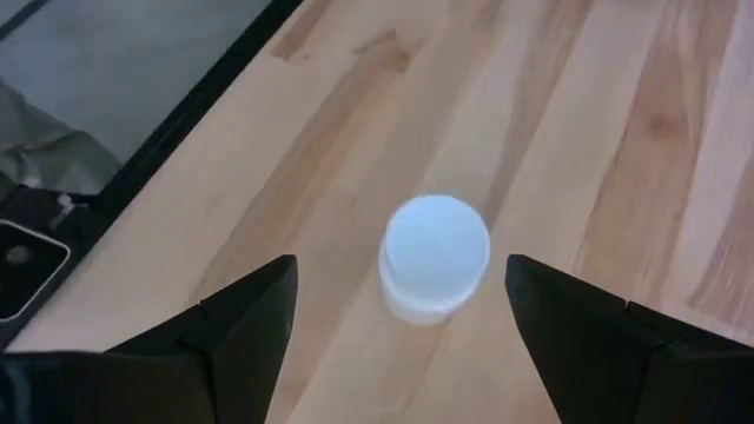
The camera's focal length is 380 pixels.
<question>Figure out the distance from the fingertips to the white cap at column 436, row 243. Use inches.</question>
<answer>Estimated at 1.0 in.</answer>
